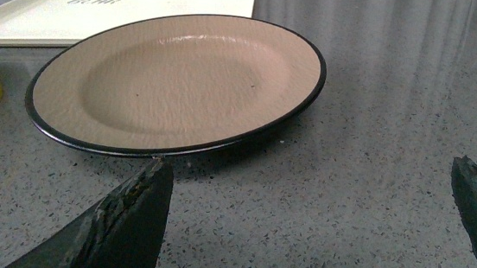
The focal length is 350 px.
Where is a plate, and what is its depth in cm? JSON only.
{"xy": [174, 86], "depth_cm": 30.4}
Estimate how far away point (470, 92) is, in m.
0.35
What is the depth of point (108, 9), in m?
0.56
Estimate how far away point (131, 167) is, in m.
0.24
